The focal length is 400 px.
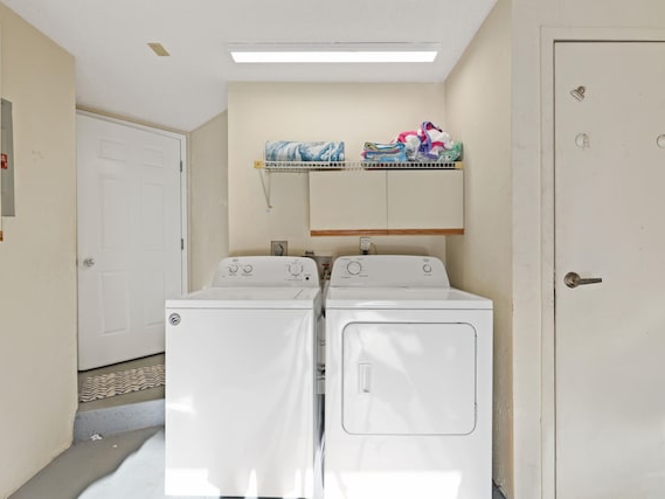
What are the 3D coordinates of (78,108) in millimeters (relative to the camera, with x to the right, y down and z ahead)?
(-1761, -982, 2750)

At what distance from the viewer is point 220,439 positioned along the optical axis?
1.69 meters

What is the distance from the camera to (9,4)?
5.63 feet

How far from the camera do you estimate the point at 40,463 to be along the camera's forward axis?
190 cm

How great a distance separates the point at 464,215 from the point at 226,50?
5.26 feet

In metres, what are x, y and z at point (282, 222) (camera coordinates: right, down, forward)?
(-0.33, -0.18, 2.60)

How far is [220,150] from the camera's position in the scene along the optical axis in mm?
3271

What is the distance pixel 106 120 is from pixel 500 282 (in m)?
2.84

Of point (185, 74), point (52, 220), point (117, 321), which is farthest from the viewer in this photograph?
point (117, 321)

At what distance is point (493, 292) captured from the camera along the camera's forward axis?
73.1 inches

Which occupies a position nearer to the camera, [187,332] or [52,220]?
[187,332]

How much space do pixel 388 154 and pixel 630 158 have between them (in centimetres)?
111

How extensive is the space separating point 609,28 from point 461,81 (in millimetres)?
751

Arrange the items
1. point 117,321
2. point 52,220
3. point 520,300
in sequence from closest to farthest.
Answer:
point 520,300, point 52,220, point 117,321

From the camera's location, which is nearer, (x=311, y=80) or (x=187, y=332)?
(x=187, y=332)

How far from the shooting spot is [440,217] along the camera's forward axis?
2272 mm

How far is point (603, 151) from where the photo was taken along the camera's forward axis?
1.64 metres

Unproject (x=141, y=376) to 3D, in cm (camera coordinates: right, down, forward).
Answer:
(-129, 86, 269)

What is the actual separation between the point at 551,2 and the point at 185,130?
273cm

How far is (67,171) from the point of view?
6.92 ft

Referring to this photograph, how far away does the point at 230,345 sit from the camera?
1679 mm

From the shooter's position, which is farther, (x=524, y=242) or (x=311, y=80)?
(x=311, y=80)

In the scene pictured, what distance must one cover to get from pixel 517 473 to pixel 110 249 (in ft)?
9.39
